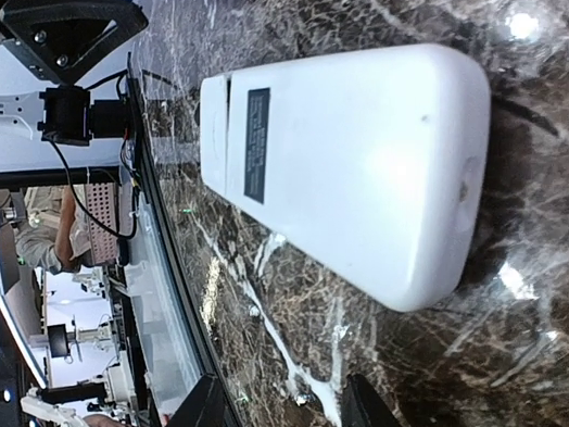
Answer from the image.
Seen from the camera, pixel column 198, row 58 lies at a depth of 0.234 meters.
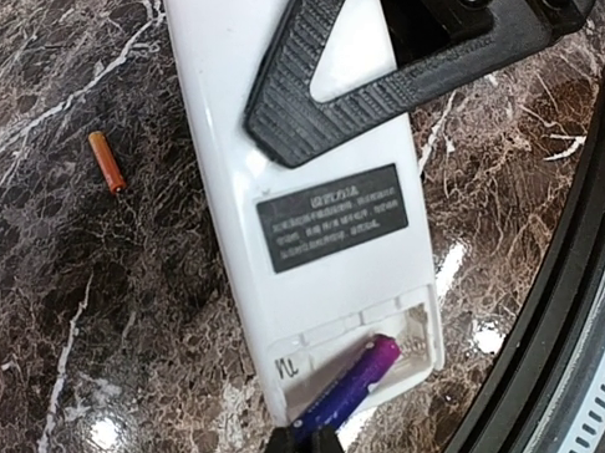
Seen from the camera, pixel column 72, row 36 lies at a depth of 0.268 meters.
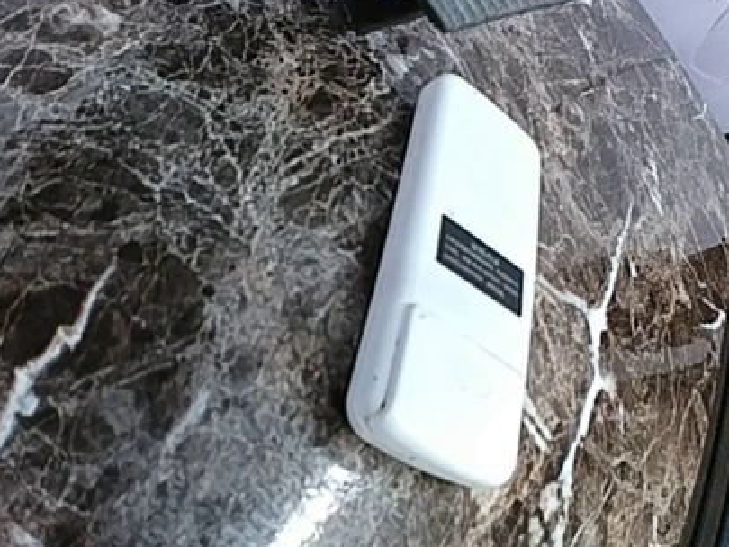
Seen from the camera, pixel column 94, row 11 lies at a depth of 0.148 meters.
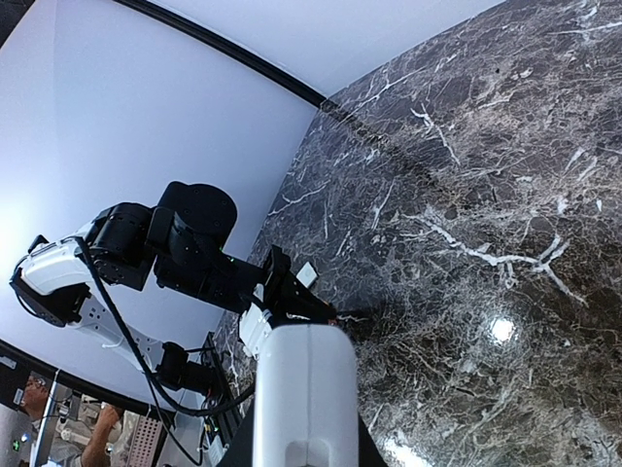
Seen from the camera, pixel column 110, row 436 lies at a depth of 0.979 meters.
